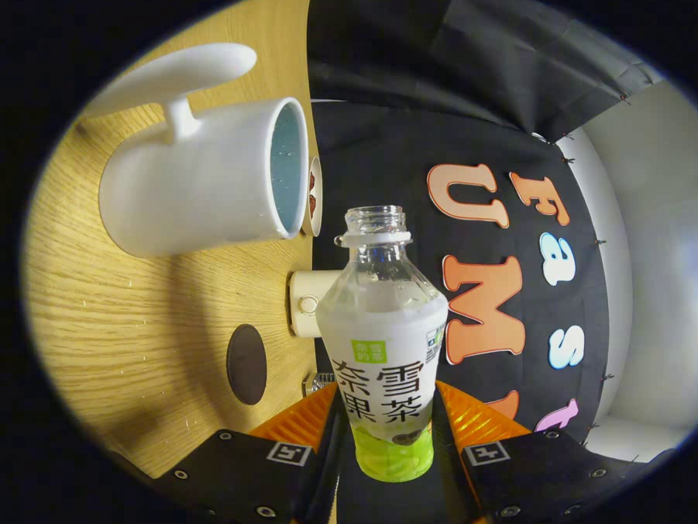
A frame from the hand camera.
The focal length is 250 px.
shallower of the point at (422, 293) and the point at (569, 298) ... point at (422, 293)
spatial distance the point at (356, 233) to the point at (473, 296) (cm) ... 59.0
the point at (489, 451) range from camera (cm) ... 4.9
lens-to-point at (473, 296) distance (cm) ... 58.3
the point at (394, 163) distance to camera (cm) ... 65.2
depth of the point at (359, 424) (cm) ... 10.3
3D distance between the point at (394, 163) and the point at (489, 451) (cm) ... 72.2
point-to-point distance the point at (422, 293)–the point at (569, 298) (cm) ... 85.5
